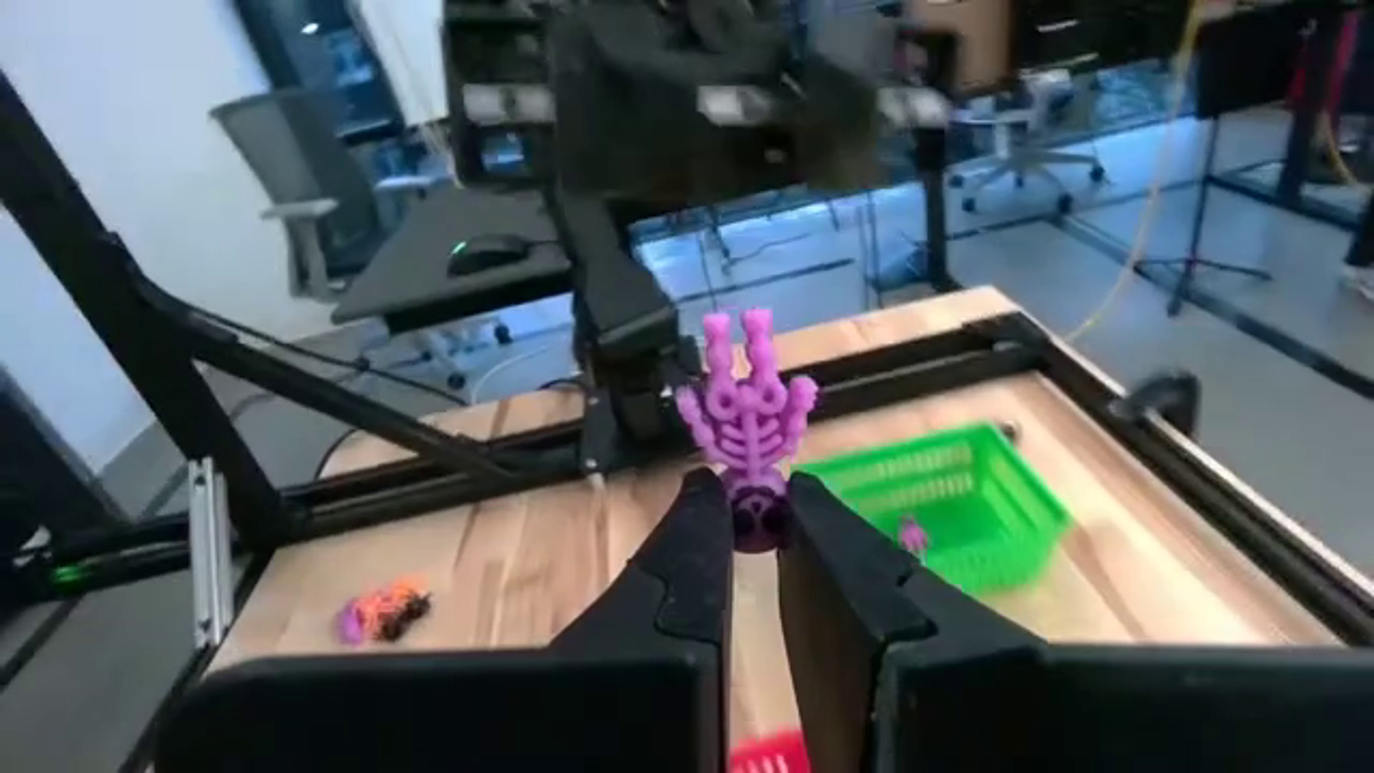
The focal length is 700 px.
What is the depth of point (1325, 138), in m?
2.63
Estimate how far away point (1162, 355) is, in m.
2.04
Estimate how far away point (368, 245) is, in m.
2.71
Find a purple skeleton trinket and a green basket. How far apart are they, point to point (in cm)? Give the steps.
Purple skeleton trinket: at (741, 415), depth ≈ 10.4 cm
Green basket: at (952, 479), depth ≈ 52.1 cm
Offset across the image ≈ 19.5 cm
Depth offset = 52.1 - 10.4 = 41.7 cm
Straight-line distance = √(offset across the image² + depth offset²) = √(19.5² + 41.7²) = 46.0 cm
